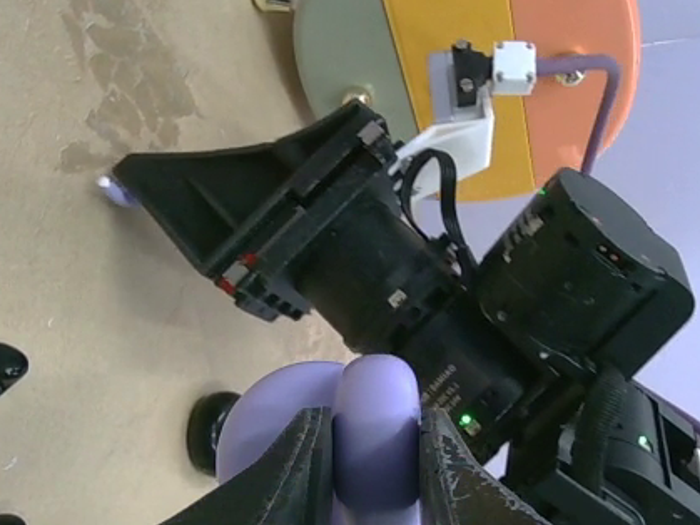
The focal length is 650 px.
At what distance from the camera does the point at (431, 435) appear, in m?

About 0.121 m.

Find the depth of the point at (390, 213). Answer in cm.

About 28.8 cm.

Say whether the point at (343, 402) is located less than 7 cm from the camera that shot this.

Nope.

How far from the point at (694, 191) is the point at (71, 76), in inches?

About 28.0 in.

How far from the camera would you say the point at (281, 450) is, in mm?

About 113 mm.

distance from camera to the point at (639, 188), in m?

About 0.793 m.

